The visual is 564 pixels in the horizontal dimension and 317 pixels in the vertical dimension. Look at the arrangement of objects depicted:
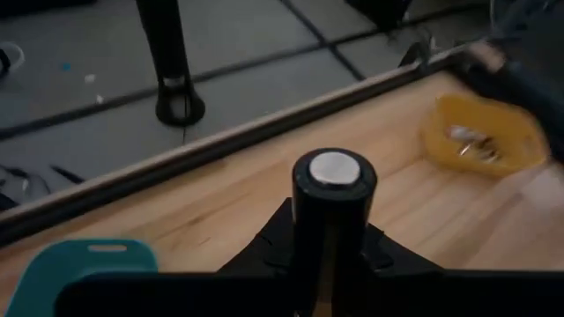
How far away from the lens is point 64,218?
31.3cm

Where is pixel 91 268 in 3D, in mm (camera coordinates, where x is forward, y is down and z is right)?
(278, 105, -189)

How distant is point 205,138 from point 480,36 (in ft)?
9.191

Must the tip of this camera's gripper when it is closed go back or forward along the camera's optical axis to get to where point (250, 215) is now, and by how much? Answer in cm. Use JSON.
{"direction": "forward", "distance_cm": 24.0}

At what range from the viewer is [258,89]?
166.0 cm

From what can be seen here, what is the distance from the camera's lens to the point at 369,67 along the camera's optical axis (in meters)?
1.915

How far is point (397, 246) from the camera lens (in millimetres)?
67

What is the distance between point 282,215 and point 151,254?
0.229 metres

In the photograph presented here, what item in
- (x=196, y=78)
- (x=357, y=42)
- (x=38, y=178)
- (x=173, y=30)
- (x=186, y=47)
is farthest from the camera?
(x=357, y=42)

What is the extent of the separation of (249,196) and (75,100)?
152.0 centimetres

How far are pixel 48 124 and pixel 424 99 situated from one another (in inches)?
63.09

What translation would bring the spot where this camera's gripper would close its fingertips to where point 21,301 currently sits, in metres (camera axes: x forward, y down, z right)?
(0.121, 0.095, -0.223)

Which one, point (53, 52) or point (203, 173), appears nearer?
point (203, 173)

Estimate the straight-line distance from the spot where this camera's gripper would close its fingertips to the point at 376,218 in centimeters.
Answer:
28.9

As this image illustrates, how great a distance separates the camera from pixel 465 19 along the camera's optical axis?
245.3 cm

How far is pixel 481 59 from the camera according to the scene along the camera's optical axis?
1.890 feet

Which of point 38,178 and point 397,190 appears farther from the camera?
point 38,178

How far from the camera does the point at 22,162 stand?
122.0 cm

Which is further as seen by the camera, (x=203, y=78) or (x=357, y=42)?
(x=357, y=42)

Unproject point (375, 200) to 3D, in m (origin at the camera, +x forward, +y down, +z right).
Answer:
(0.385, 0.053, 0.124)

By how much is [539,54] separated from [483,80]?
7.915 ft

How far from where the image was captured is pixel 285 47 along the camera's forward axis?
1.905 m

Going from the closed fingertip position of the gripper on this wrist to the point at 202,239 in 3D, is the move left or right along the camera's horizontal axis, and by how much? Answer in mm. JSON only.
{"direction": "left", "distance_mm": 103}

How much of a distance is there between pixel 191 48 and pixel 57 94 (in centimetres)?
75.9

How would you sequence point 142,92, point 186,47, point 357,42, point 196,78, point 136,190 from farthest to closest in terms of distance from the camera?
point 357,42 > point 186,47 > point 196,78 > point 142,92 > point 136,190

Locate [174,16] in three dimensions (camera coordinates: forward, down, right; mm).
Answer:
(1037, -531, -402)

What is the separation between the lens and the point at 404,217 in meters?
0.378
